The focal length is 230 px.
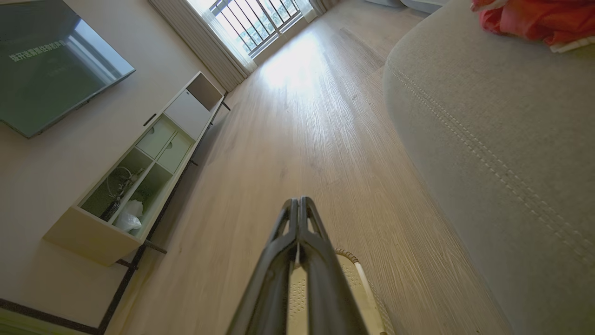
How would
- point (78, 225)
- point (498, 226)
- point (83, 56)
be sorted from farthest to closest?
point (83, 56)
point (78, 225)
point (498, 226)

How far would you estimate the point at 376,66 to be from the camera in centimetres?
113.7

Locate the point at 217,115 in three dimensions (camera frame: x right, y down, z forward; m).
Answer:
(-0.971, -0.630, 2.823)

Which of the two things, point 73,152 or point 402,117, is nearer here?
point 402,117

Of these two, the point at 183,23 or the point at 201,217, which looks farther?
the point at 183,23

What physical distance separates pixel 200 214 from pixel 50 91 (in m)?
1.18

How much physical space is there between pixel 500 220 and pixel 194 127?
1.99m

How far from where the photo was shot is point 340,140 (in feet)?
3.06

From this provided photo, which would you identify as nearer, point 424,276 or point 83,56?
point 424,276

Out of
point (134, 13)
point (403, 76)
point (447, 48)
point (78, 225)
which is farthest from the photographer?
point (134, 13)

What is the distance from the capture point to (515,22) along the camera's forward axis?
0.18 meters

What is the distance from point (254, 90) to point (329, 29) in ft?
3.19

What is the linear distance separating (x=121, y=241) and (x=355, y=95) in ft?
4.39

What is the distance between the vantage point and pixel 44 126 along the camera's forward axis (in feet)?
4.01

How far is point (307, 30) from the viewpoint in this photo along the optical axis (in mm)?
2801

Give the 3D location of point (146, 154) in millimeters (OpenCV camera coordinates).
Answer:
(-914, -79, 1392)

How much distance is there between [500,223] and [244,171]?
1238 mm

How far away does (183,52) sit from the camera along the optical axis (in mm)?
2892

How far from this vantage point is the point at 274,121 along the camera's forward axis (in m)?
1.54

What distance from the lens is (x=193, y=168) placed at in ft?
6.65

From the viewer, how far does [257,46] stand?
3270 millimetres

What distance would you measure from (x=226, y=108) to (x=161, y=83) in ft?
2.24

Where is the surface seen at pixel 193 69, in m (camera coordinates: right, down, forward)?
(-1.306, -1.237, 2.891)
